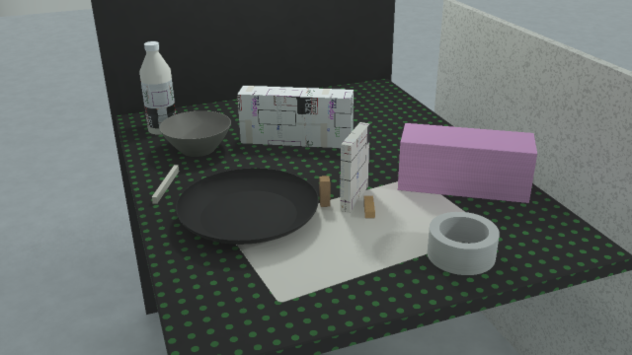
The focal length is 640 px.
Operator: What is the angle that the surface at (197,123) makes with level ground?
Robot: 57°.
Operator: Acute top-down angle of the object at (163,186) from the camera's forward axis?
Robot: 7°.
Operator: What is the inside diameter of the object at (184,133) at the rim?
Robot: 5.8 inches.
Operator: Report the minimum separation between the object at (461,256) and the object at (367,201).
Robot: 4.6 inches.
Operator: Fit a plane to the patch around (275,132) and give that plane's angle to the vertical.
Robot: 0°.
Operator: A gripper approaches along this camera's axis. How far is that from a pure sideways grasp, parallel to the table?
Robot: 28°.
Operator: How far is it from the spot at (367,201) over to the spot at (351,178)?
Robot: 2.5 inches.
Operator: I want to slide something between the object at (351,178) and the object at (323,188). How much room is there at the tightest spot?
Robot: 0.9 inches.
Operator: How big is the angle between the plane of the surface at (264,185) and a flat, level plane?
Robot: 24°.
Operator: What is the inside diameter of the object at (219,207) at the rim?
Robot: 9.6 inches.
